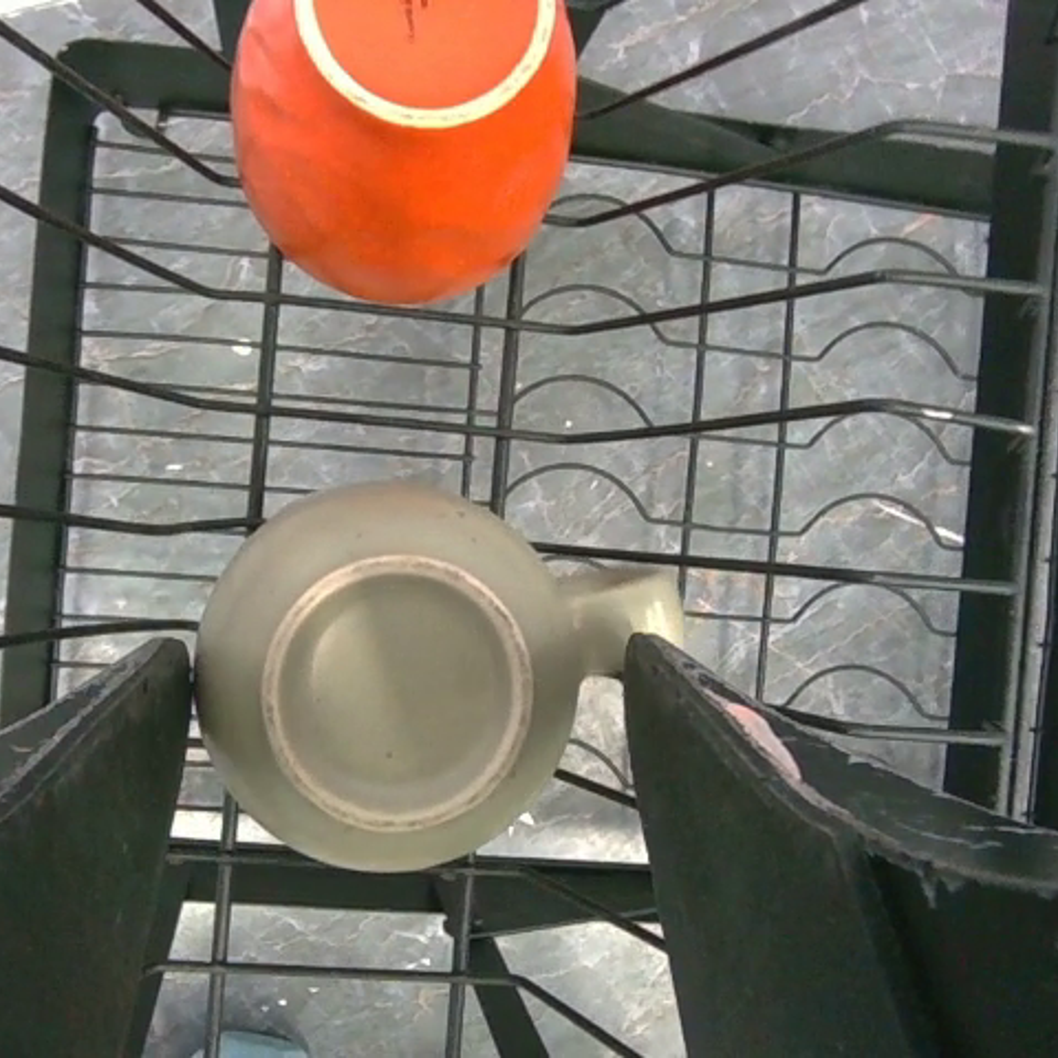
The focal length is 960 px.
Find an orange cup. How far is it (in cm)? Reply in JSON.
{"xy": [404, 98], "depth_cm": 13.5}
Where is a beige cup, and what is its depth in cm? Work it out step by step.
Pixel: (404, 649)
Edges: (256, 816), (515, 534)
Size in pixels = √((515 − 256)² + (816 − 534)²) = 383 px
Actual size ≈ 5.5 cm
Depth = focal length × actual size / size in pixels = 960 × 5.5 / 383 = 13.8 cm
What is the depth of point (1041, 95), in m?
0.153
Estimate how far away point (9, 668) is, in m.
0.345
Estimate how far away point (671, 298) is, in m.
0.381
